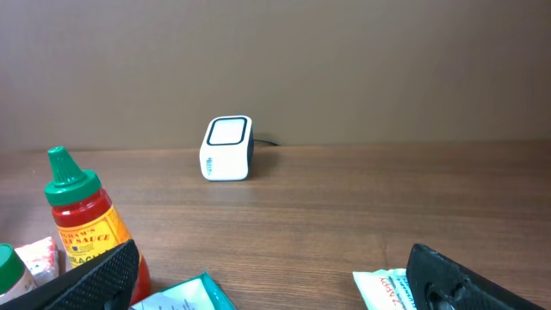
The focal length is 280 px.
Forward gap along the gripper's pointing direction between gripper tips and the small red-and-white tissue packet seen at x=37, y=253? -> 192 mm along the approach axis.
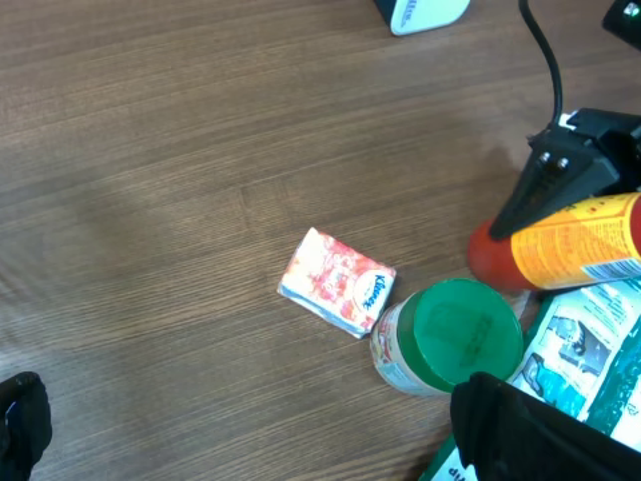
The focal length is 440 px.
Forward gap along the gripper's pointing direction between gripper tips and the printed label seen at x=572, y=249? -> 166 mm along the approach axis.
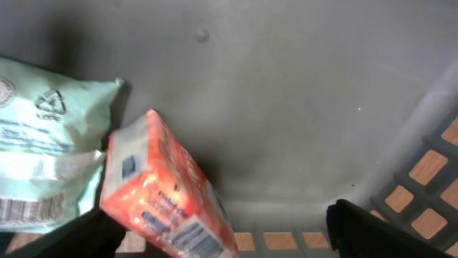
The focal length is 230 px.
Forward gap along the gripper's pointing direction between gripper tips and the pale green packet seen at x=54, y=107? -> 11 mm along the approach axis.
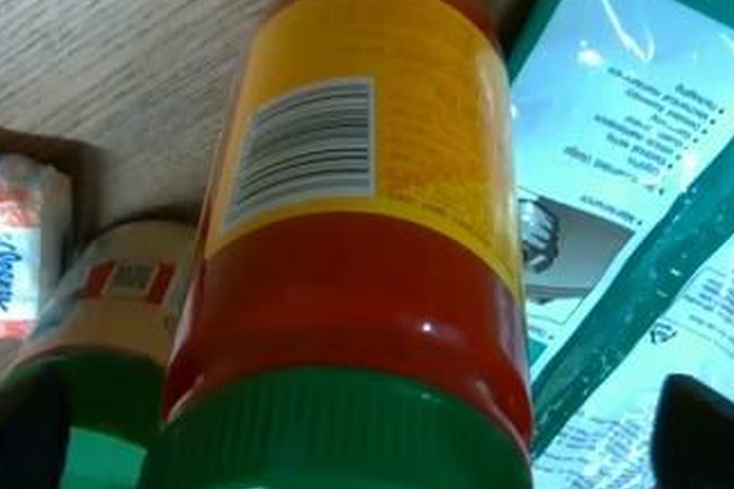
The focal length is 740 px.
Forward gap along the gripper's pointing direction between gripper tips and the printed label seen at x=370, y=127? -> 23 mm along the approach axis.
